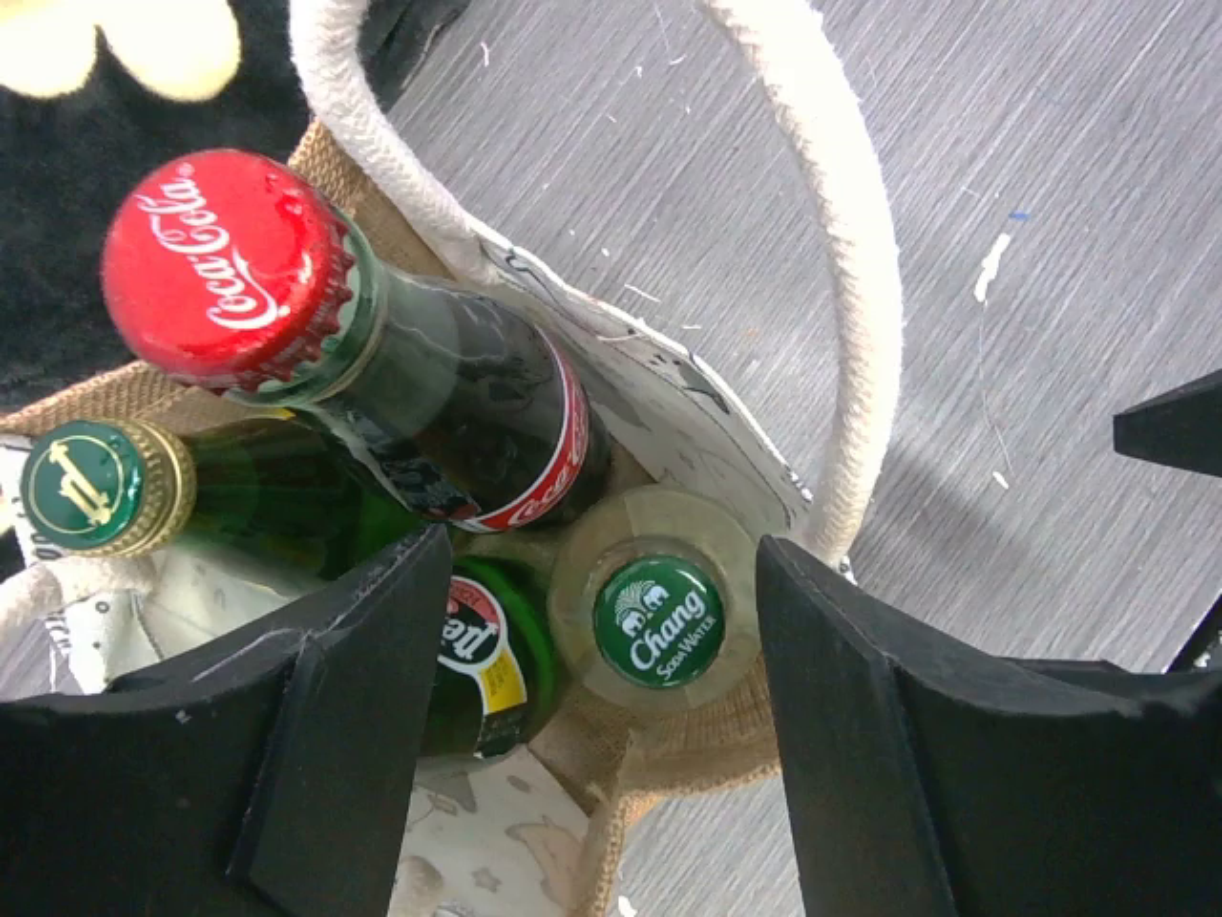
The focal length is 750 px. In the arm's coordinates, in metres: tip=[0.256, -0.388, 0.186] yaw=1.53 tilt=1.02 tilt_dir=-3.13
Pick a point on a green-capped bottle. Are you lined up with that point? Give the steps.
Green-capped bottle: at (652, 600)
Going straight down, the gripper lands at: (610, 551)
Gap right in the picture ≈ 0.010 m
Gap up in the picture ≈ -0.011 m
Picture right, in the arm's axes = (cos(yaw), sin(yaw)) = (cos(1.53), sin(1.53)) = (0.041, 0.999)
Picture up, in the arm's axes = (-sin(yaw), cos(yaw)) = (-0.999, 0.041)
Move = gap right * picture right + gap up * picture up = 0.010 * (0.041, 0.999) + (-0.011) * (-0.999, 0.041) = (0.011, 0.010) m
Target = tip + move = (0.256, -0.388) + (0.011, 0.010) = (0.267, -0.378) m
Distance to move = sqrt(0.011^2 + 0.010^2) = 0.015 m
Lined up (within 0.02 m)? 0.015 < 0.02, so yes
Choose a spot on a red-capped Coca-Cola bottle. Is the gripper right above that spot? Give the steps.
Red-capped Coca-Cola bottle: at (239, 281)
Going straight down, the gripper lands at: (610, 551)
Gap right in the picture ≈ -0.033 m
Gap up in the picture ≈ 0.027 m
Picture right, in the arm's axes = (cos(yaw), sin(yaw)) = (cos(1.53), sin(1.53)) = (0.041, 0.999)
Picture up, in the arm's axes = (-sin(yaw), cos(yaw)) = (-0.999, 0.041)
Move = gap right * picture right + gap up * picture up = -0.033 * (0.041, 0.999) + 0.027 * (-0.999, 0.041) = (-0.028, -0.032) m
Target = tip + move = (0.256, -0.388) + (-0.028, -0.032) = (0.228, -0.420) m
Distance to move = sqrt((-0.028)^2 + (-0.032)^2) = 0.043 m
Lined up (within 0.02 m)? 0.043 >= 0.02, so no
